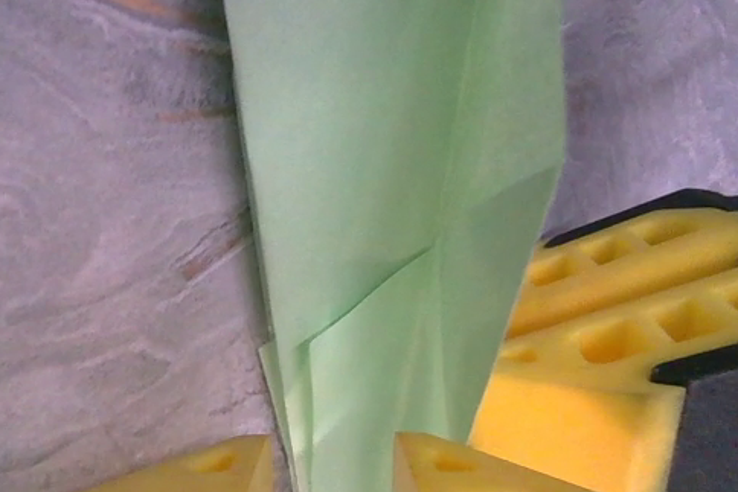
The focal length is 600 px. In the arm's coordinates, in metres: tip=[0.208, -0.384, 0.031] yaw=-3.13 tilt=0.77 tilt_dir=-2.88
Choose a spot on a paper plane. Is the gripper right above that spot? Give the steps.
Paper plane: at (391, 104)
Where the gripper would land: (266, 423)
Gap right in the image ≈ 0.029 m
Gap up in the image ≈ 0.054 m
Image right, in the arm's axes = (cos(yaw), sin(yaw)) = (cos(-3.13), sin(-3.13)) = (-1.000, -0.012)
Image up, in the arm's axes = (-sin(yaw), cos(yaw)) = (0.012, -1.000)
Move = gap right × image right + gap up × image up = 0.029 × (-1.000, -0.012) + 0.054 × (0.012, -1.000) = (-0.028, -0.054) m
Target = tip + move = (0.208, -0.384) + (-0.028, -0.054) = (0.180, -0.438) m
Distance to move = √((-0.028)² + (-0.054)²) = 0.061 m
Lined up (within 0.02 m)? 0.061 ≥ 0.02, so no
